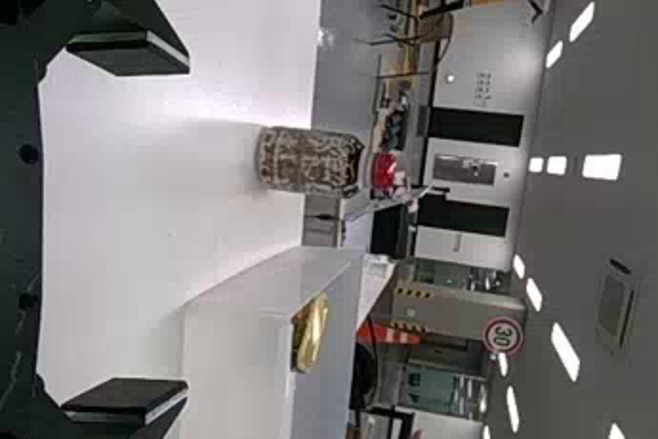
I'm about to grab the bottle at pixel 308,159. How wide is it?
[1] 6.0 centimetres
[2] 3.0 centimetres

1

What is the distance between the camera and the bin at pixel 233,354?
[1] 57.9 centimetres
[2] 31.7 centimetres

2

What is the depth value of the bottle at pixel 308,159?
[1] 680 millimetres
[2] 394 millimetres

2

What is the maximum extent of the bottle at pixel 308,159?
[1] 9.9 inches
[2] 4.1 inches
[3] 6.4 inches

2

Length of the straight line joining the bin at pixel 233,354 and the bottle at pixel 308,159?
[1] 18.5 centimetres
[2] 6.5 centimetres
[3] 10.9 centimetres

1

